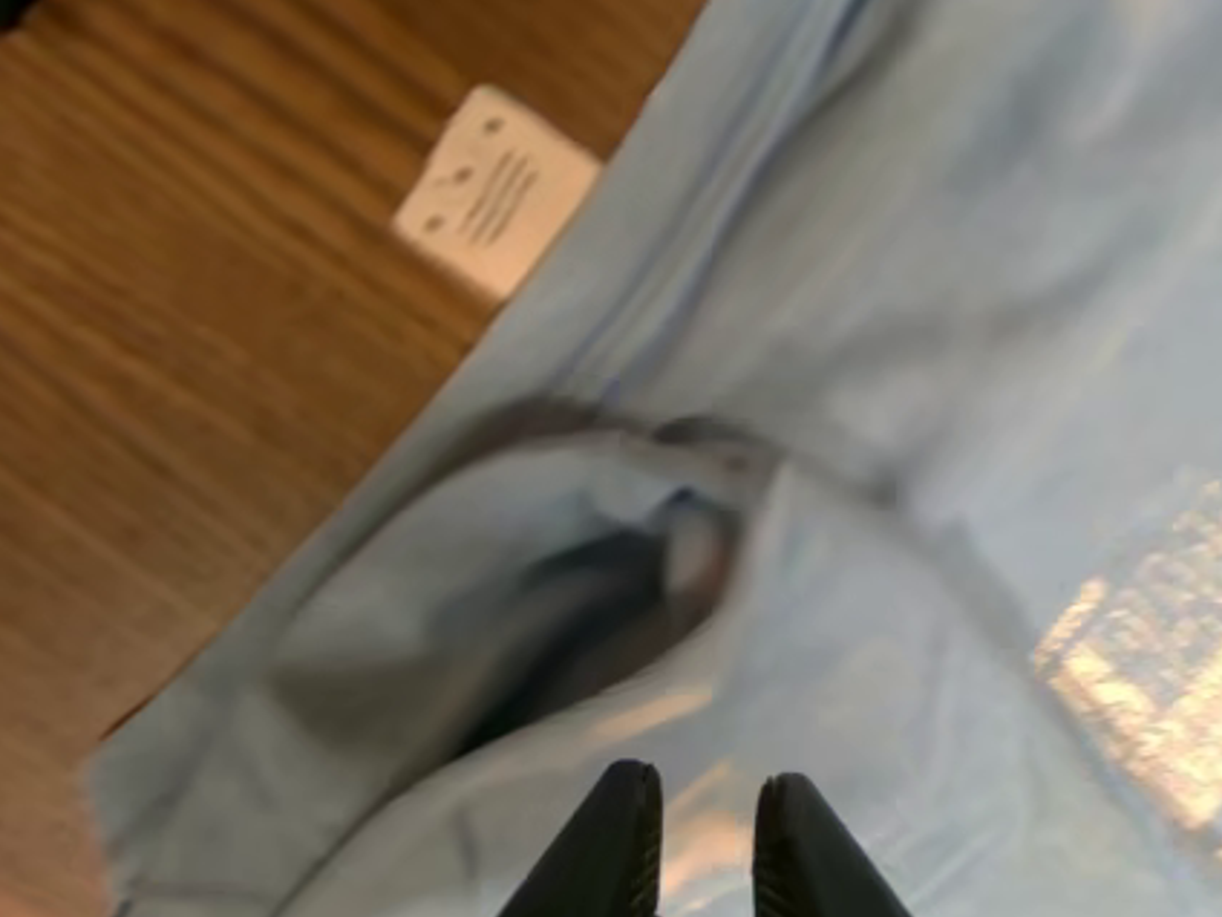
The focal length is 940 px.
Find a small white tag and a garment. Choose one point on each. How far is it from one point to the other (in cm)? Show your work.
Small white tag: pixel (511, 174), depth ≈ 14.6 cm
Garment: pixel (1119, 255), depth ≈ 16.0 cm
Gap in the image plane ≈ 10.2 cm
Depth gap = 16.0 − 14.6 = 1.4 cm
Straight-line distance = √(gap in the image plane² + depth gap²) = √(10.2² + 1.4²) = 10.3 cm
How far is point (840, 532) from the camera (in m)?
0.163
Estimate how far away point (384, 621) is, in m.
0.159
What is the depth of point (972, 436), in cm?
16.5
